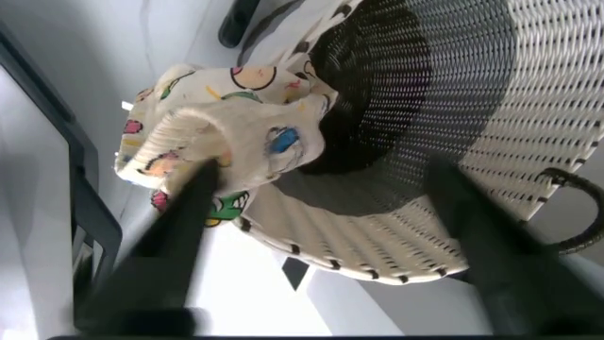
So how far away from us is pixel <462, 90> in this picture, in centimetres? 55
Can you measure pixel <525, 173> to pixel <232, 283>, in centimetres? 67
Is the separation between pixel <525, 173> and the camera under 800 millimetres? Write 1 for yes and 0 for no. 1
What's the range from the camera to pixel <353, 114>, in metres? 0.72
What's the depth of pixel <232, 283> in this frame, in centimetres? 78
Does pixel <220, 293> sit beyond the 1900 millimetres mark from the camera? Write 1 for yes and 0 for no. 0
